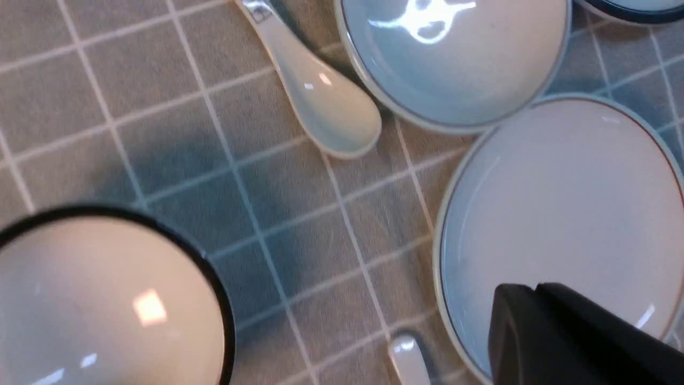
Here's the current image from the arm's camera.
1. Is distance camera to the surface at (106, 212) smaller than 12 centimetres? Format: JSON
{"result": false}
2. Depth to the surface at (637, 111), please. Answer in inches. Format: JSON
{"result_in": 12}
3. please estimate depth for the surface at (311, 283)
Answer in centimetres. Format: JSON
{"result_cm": 27}
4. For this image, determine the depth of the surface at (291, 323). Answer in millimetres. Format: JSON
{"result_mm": 264}
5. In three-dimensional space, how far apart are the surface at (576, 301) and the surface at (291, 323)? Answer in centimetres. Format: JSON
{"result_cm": 18}
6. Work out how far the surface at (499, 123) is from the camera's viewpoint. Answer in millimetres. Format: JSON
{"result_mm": 273}
